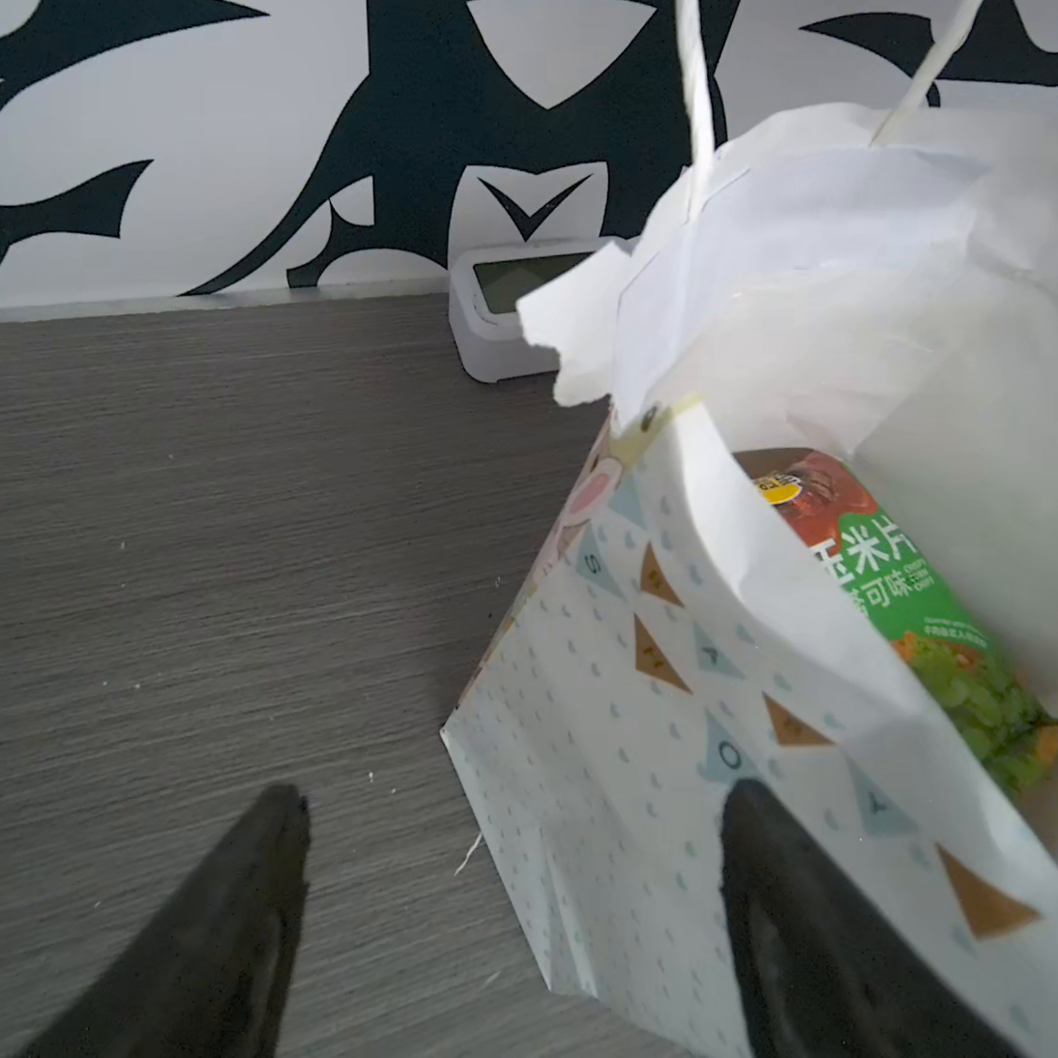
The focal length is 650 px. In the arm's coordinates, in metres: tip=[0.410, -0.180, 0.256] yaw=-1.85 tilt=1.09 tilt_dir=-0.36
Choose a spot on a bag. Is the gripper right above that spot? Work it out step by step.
Bag: at (939, 302)
Spot straight below the gripper: (423, 911)
Gap right in the picture ≈ 0.156 m
Gap up in the picture ≈ 0.152 m
Picture right, in the arm's axes = (cos(yaw), sin(yaw)) = (cos(-1.85), sin(-1.85)) = (-0.276, -0.961)
Picture up, in the arm's axes = (-sin(yaw), cos(yaw)) = (0.961, -0.276)
Move = gap right × picture right + gap up × picture up = 0.156 × (-0.276, -0.961) + 0.152 × (0.961, -0.276) = (0.103, -0.192) m
Target = tip + move = (0.410, -0.180) + (0.103, -0.192) = (0.513, -0.372) m
Distance to move = √(0.103² + (-0.192)²) = 0.218 m
Lined up (within 0.02 m)? 0.218 ≥ 0.02, so no
